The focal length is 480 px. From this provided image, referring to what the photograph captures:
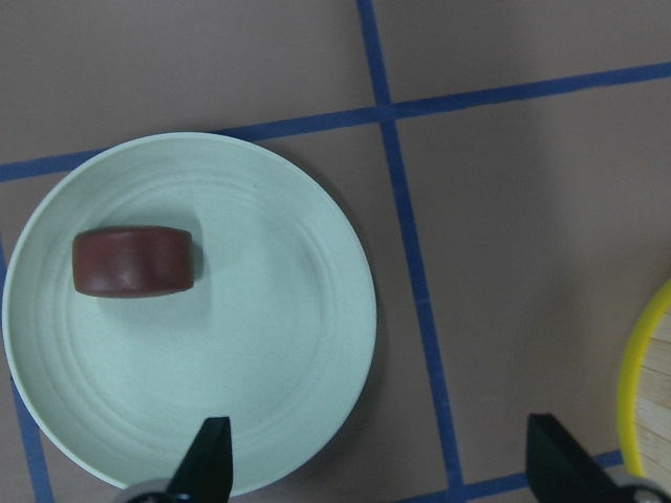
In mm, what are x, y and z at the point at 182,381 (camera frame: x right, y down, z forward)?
(-92, 77, 285)

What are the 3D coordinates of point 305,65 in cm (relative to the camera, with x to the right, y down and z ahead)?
(-2.1, -11.2, 29.3)

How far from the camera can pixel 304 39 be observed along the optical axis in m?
0.293

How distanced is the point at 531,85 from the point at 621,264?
0.128m

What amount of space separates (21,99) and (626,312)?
15.40 inches

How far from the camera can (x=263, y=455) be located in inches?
10.96

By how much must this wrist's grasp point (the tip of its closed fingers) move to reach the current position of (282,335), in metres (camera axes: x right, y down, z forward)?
(-0.046, -0.007, 0.130)

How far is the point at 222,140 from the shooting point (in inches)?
10.37

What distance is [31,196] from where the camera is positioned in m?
0.281

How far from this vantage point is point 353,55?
0.971ft

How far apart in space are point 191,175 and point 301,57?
0.320ft

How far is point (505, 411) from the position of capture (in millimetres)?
303

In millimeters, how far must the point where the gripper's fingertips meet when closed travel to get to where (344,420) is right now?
116

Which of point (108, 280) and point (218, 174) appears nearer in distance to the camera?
point (108, 280)

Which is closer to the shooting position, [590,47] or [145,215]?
[145,215]

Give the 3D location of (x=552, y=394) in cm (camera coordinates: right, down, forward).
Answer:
(13.4, 9.1, 30.6)

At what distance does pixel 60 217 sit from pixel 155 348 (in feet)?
0.295

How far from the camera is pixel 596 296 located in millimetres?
308

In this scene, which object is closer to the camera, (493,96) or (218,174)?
(218,174)

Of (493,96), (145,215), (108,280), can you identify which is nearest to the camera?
(108,280)

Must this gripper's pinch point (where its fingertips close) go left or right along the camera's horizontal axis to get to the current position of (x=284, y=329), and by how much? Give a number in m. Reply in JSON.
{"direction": "left", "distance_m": 0.045}

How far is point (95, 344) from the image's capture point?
280 millimetres

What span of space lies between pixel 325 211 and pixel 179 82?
0.385 ft

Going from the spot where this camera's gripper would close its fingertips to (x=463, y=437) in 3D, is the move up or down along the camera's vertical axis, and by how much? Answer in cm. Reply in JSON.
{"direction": "down", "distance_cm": 5.8}

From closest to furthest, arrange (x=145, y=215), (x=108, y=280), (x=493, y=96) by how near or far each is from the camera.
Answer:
1. (x=108, y=280)
2. (x=145, y=215)
3. (x=493, y=96)

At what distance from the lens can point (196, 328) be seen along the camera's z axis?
0.286m

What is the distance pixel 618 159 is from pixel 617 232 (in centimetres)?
4.6
